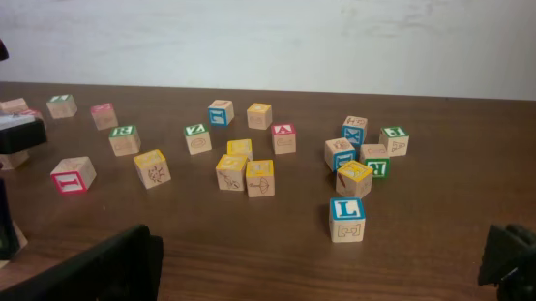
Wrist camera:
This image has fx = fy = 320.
hey, quick one: which side does the plain wooden block at (x=126, y=142) need to scoot toward to be centred horizontally in the picture?
Right
Horizontally in the photo, is the path from the plain wooden block at (x=126, y=142) to the cube at (x=258, y=172) to the right or to the left?
Right
i'm wondering: would 20 in forward leave the fingertips short of the cube at (x=258, y=172)? Return a boolean.
False
